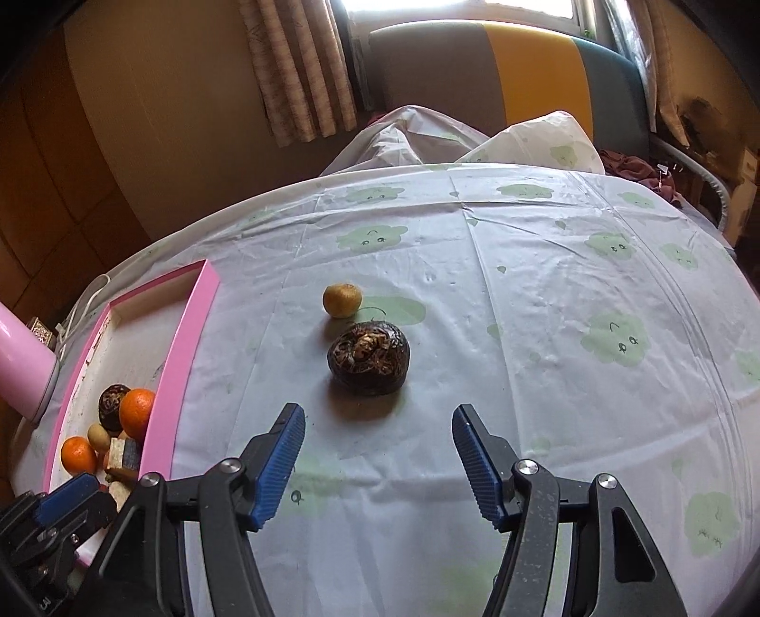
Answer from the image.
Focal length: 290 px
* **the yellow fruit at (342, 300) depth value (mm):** 193
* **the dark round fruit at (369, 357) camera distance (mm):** 154
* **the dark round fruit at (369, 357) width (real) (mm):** 46
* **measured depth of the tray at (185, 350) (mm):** 200
